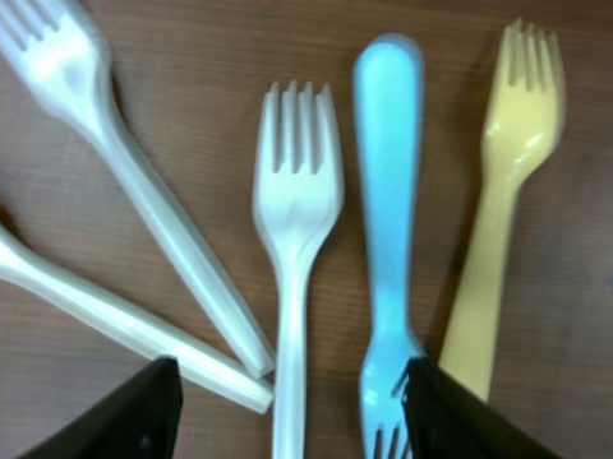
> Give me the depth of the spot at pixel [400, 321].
15.1 centimeters
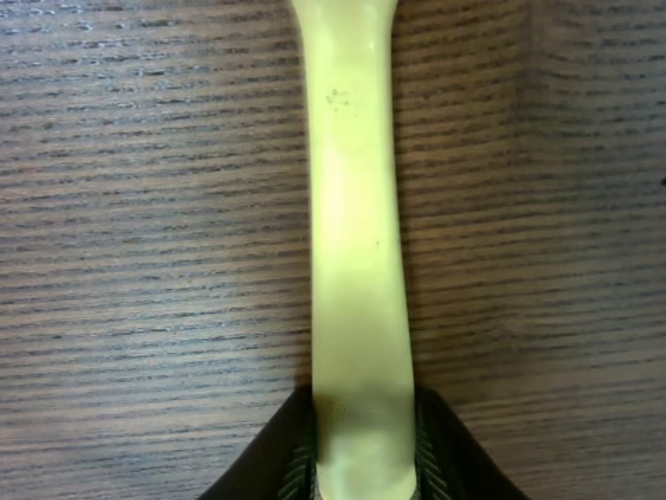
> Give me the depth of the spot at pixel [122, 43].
7.0 centimeters
